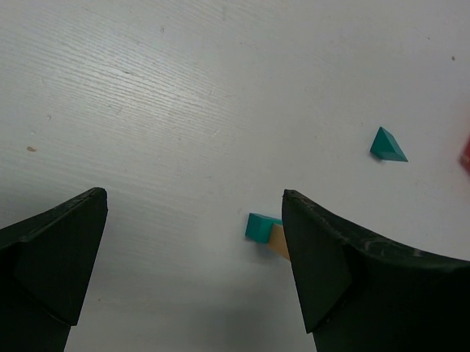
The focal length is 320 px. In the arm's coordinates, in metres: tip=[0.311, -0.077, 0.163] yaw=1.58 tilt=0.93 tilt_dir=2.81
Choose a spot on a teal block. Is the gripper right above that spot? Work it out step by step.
Teal block: at (385, 148)
Spot straight below the gripper: (132, 175)
Error right in the picture ≈ 0.289 m
Error up in the picture ≈ 0.024 m
Picture right, in the arm's axes = (cos(yaw), sin(yaw)) = (cos(1.58), sin(1.58)) = (-0.009, 1.000)
Picture up, in the arm's axes = (-sin(yaw), cos(yaw)) = (-1.000, -0.009)
Move = error right · picture right + error up · picture up = 0.289 · (-0.009, 1.000) + 0.024 · (-1.000, -0.009) = (-0.027, 0.289) m
Goal = tip + move = (0.311, -0.077) + (-0.027, 0.289) = (0.284, 0.212) m
Length of the move = √((-0.027)² + 0.289²) = 0.290 m
Lined up (within 0.02 m)? 0.290 ≥ 0.02, so no
